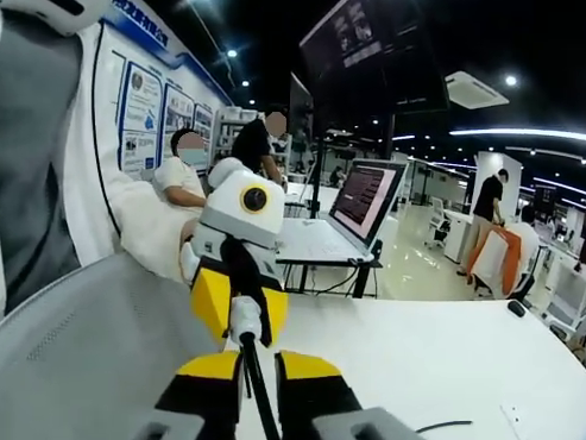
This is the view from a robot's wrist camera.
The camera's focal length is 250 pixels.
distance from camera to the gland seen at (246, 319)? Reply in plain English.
In this image, the depth of the gland seen at (246, 319) is roughly 0.14 metres.

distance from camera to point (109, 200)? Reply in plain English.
In this image, the depth of point (109, 200) is roughly 0.26 metres.

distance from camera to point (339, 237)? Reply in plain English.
In this image, the depth of point (339, 237) is roughly 0.72 metres.

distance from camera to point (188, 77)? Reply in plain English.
In this image, the depth of point (188, 77) is roughly 2.56 metres.

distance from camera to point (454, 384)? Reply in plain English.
In this image, the depth of point (454, 384) is roughly 0.35 metres.

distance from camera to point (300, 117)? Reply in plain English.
In this image, the depth of point (300, 117) is roughly 1.44 metres.

